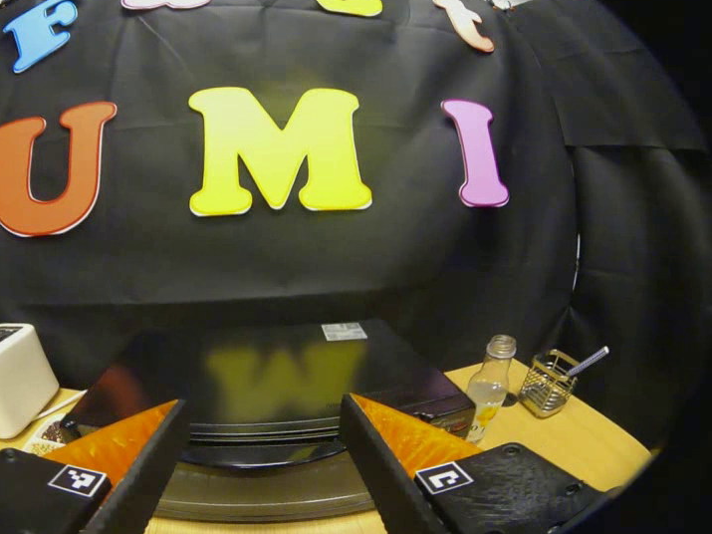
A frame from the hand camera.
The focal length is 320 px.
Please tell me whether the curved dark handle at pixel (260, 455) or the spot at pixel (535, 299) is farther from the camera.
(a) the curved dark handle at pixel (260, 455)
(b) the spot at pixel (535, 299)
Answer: b
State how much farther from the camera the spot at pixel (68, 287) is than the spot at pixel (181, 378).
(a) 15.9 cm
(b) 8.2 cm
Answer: a
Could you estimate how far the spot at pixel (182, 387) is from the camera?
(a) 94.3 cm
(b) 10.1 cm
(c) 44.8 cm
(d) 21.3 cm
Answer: d
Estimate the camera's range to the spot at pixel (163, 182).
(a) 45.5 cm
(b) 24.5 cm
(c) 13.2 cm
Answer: a
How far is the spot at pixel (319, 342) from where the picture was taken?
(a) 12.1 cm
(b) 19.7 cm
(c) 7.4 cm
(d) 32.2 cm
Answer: d
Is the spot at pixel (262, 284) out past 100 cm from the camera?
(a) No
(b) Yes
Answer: a
